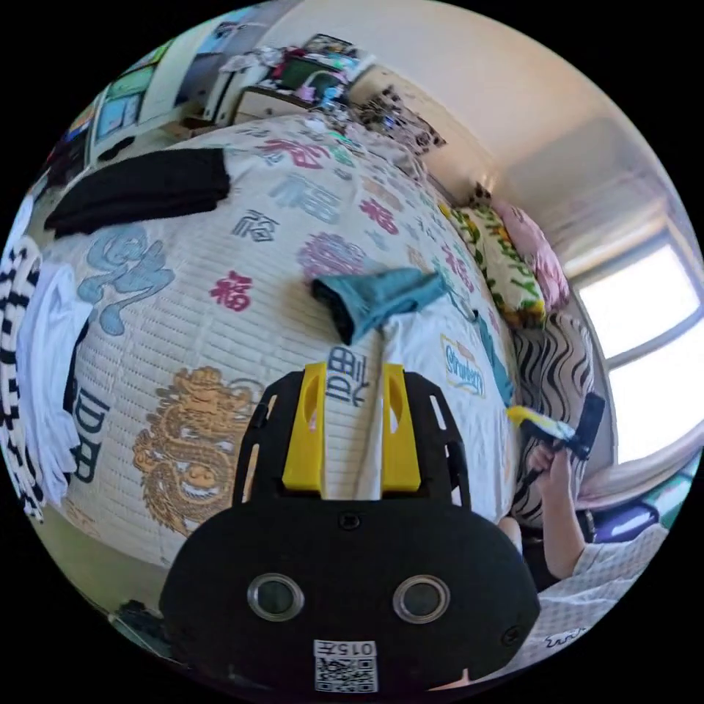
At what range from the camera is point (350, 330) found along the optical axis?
10.31 inches

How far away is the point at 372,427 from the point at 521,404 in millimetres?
952

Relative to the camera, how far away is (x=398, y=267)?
0.40m

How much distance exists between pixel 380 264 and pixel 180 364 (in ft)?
1.17

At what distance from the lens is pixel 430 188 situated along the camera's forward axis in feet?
3.35

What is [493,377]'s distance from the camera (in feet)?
1.77

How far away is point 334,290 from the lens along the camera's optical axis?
247 mm

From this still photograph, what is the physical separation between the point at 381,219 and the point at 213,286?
0.42 meters

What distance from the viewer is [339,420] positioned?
23.3cm

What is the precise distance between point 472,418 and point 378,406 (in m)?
0.28

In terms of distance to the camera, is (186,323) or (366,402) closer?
(186,323)

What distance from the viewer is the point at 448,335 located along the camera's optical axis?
432mm

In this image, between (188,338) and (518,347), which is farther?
(518,347)

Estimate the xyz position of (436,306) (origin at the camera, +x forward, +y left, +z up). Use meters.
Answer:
(0.440, -0.184, 0.123)

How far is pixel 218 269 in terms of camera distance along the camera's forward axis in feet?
0.64

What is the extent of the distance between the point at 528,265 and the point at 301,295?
126.9 centimetres

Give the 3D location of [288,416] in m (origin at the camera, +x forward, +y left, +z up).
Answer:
(0.083, 0.029, -0.024)

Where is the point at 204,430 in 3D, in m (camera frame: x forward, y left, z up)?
(0.154, 0.140, -0.065)

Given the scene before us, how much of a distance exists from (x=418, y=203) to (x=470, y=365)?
2.336 feet

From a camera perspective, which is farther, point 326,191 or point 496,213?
point 496,213

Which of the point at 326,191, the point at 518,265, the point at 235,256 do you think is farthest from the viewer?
the point at 518,265

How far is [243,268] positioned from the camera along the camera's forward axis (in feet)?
0.70

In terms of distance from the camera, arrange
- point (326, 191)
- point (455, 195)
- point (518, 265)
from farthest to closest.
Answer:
1. point (455, 195)
2. point (518, 265)
3. point (326, 191)
